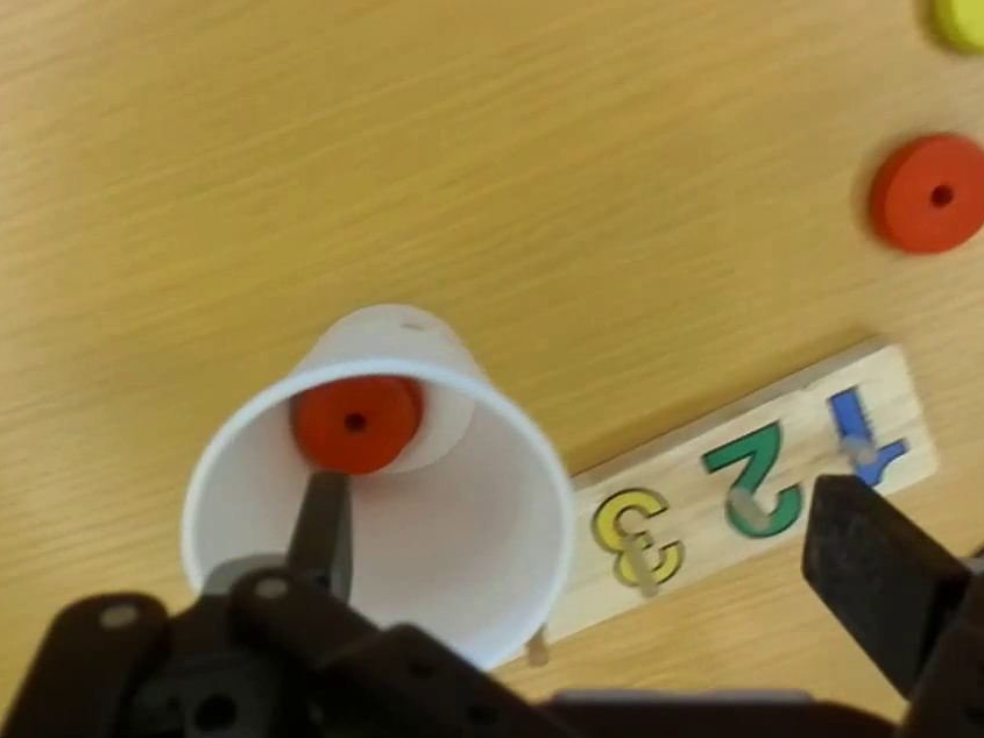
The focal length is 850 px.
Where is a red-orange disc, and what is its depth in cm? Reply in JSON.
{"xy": [933, 198], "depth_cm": 27.5}
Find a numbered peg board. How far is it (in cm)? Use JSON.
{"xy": [653, 506], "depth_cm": 30.3}
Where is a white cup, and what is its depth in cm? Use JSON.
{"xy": [461, 512], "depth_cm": 26.6}
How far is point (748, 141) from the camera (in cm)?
27.1
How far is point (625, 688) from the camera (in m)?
0.343
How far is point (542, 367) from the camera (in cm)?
29.7
